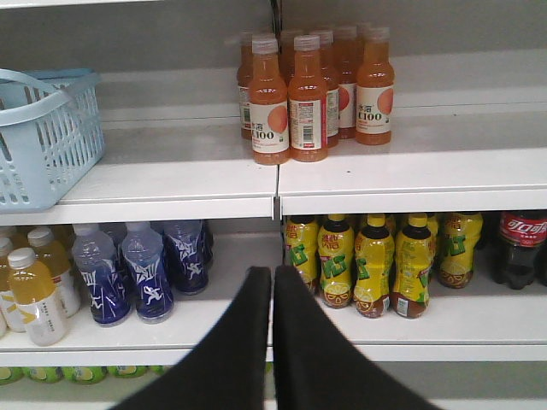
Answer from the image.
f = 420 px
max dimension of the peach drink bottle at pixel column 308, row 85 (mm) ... 197
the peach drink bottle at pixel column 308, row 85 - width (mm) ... 58
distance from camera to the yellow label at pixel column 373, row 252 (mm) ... 722
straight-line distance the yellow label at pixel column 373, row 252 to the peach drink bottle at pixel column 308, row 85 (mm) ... 299
